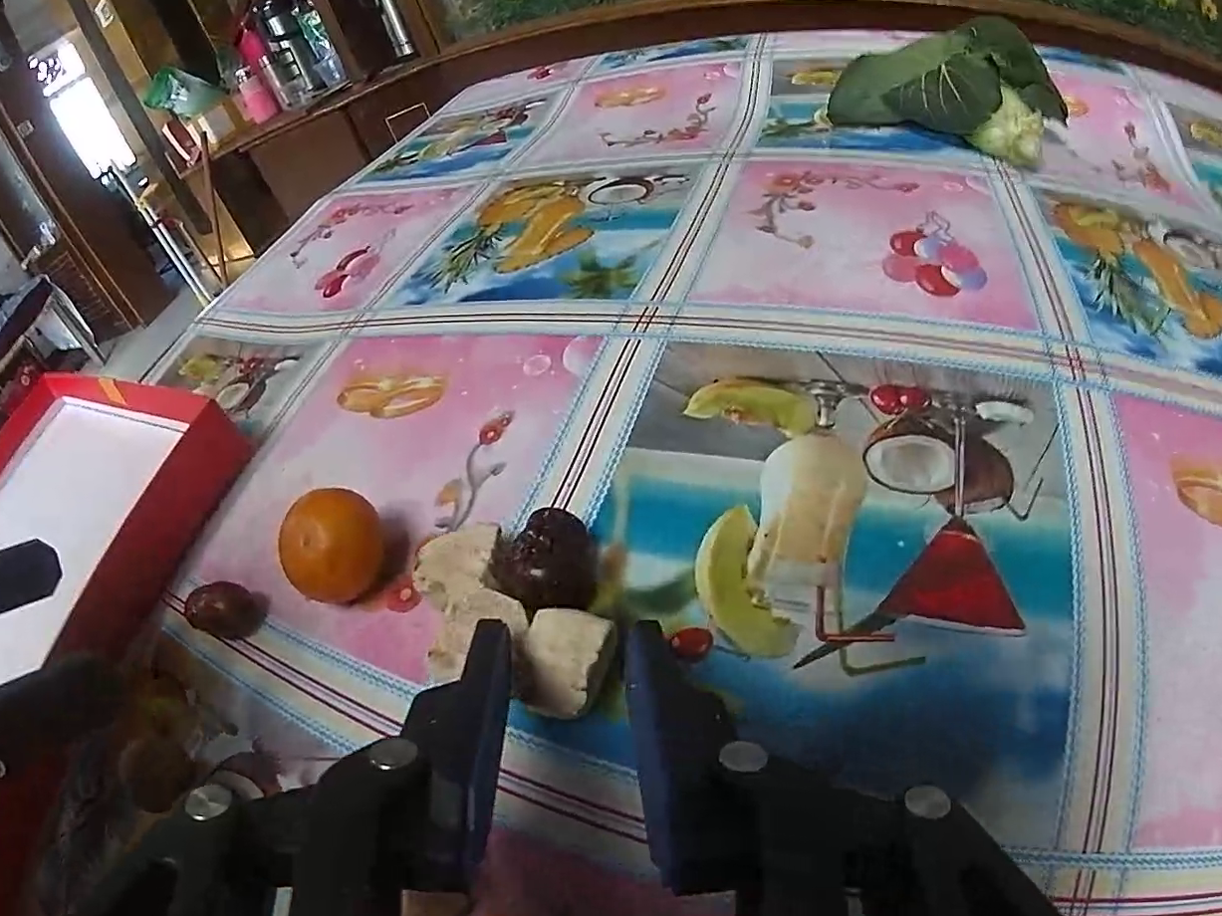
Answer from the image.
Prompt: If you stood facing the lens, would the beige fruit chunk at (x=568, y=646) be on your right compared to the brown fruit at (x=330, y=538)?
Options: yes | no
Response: no

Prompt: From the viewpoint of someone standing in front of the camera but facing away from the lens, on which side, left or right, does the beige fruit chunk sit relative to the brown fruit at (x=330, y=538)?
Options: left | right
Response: right

